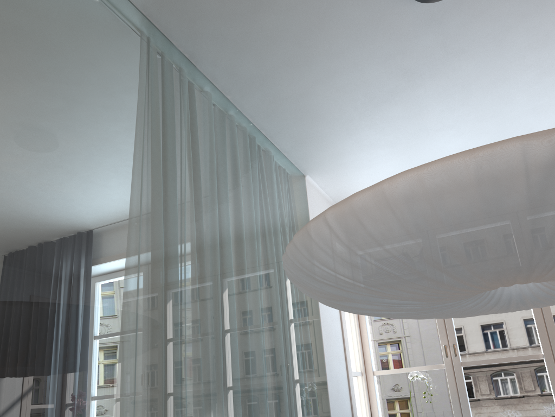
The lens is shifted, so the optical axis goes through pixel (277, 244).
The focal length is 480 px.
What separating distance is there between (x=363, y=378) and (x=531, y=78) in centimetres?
246

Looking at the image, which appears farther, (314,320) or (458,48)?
(314,320)

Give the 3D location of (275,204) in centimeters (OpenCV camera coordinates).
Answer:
(-1, -25, 293)

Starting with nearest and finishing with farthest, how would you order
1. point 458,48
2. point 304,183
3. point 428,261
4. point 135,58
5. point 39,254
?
1. point 428,261
2. point 39,254
3. point 135,58
4. point 458,48
5. point 304,183

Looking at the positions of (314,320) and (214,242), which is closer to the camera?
(214,242)

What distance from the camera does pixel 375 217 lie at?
43.4 inches

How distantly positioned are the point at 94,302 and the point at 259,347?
1.07 meters

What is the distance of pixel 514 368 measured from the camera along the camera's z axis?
172 ft

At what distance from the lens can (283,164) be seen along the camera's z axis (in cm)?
321

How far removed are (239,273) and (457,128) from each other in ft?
5.92

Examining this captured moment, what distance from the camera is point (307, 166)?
3446 mm

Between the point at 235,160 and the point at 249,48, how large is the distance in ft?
1.86

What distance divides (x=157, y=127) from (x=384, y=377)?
61872mm

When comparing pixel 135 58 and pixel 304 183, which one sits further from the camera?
pixel 304 183

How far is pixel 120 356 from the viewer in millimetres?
1499

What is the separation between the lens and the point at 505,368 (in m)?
53.0

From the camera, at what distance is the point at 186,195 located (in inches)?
80.4

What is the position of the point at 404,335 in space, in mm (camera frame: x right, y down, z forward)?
(15767, 11276, 59713)

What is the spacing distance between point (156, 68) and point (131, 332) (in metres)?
1.13

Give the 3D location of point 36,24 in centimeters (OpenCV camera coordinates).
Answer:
(-74, -67, 147)

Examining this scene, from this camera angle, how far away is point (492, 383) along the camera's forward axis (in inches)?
2106

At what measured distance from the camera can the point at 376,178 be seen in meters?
3.72

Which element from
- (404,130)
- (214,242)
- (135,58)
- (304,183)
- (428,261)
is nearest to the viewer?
(428,261)
